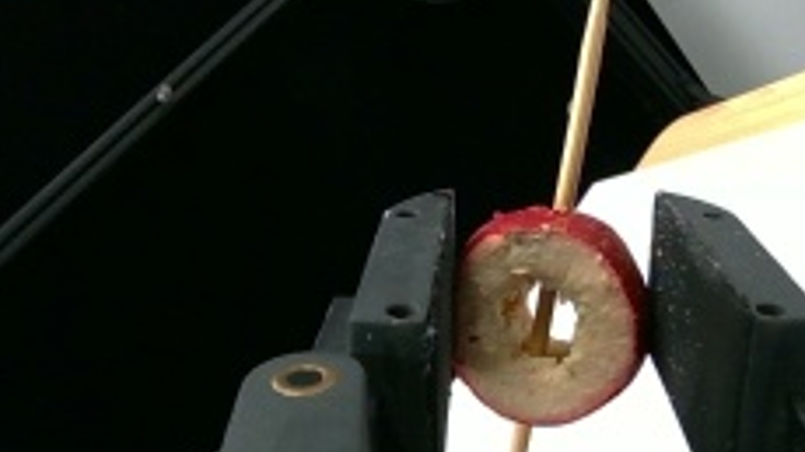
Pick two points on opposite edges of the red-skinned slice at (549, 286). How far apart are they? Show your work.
Physical size ~ 3.2 cm
Edges: (549, 208), (549, 422)
Apparent size = 422 - 208 = 214 px
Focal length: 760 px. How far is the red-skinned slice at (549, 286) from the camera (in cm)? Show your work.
Distance = focal length * physical size / apparent size = 760 * 3.2 / 214 = 11.4 cm
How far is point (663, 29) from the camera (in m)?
1.804
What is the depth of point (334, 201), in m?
1.373
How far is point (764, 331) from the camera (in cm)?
7.5
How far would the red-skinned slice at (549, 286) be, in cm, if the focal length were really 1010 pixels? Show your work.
Distance = focal length * physical size / apparent size = 1010 * 3.2 / 214 = 15.1 cm
